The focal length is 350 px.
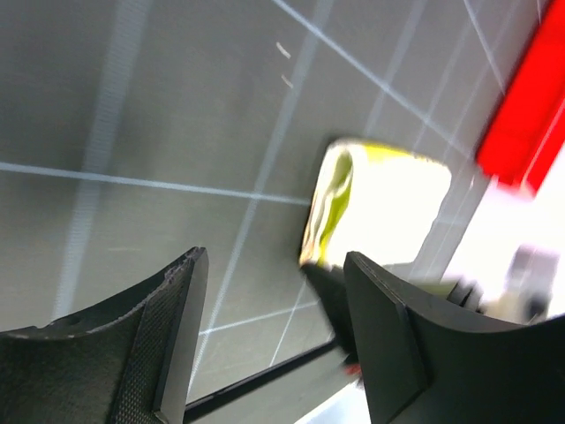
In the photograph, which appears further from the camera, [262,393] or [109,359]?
[262,393]

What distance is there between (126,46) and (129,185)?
0.200 feet

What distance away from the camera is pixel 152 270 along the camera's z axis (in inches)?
7.72

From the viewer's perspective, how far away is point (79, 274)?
0.544ft

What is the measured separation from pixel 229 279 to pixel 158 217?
0.271ft

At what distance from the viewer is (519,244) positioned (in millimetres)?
760

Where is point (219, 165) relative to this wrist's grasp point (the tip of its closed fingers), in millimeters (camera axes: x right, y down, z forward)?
(-33, -46, 50)

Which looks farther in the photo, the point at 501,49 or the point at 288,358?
the point at 501,49

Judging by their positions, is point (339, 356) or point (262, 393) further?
point (339, 356)

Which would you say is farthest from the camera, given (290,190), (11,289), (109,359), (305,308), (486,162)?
(486,162)

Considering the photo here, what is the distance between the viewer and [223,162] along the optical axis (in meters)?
0.20

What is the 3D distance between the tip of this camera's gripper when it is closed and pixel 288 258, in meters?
0.14

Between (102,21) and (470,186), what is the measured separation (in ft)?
2.08

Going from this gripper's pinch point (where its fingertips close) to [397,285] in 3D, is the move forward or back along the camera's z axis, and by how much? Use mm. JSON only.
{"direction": "back", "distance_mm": 51}

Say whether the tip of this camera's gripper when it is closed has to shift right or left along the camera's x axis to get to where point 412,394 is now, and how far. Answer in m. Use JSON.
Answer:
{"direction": "right", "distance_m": 0.032}

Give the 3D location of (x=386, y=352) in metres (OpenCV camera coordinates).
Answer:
(0.028, 0.037, 0.093)

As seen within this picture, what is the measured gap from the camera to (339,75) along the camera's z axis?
241 mm

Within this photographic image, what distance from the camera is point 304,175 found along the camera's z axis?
260 millimetres

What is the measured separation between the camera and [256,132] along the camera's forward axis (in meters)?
0.21

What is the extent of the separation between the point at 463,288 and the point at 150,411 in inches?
8.57

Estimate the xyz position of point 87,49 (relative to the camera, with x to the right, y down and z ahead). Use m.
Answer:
(-0.075, -0.063, 0.131)

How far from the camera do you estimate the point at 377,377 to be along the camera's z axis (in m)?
0.10

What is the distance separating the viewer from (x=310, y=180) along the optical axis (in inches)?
10.56

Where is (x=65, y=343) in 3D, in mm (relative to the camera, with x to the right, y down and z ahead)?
(-33, 19, 51)

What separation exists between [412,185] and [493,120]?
0.946 ft

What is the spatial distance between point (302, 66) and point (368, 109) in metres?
0.09

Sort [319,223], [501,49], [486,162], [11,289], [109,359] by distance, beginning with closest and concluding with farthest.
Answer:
[109,359], [11,289], [319,223], [501,49], [486,162]
